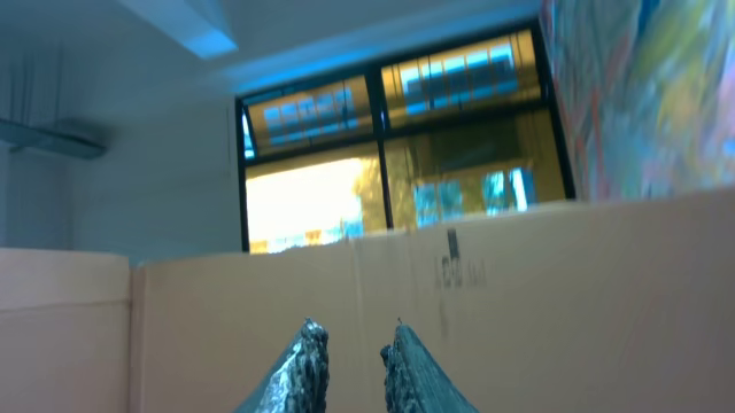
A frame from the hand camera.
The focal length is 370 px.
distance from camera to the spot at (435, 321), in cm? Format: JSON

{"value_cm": 82.5}

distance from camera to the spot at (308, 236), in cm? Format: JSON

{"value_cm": 316.1}

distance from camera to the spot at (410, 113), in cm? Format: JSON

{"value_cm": 300.1}

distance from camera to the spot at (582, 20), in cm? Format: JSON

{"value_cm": 171.5}

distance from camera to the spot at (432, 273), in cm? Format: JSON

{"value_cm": 84.3}

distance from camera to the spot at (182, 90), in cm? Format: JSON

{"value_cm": 329.1}

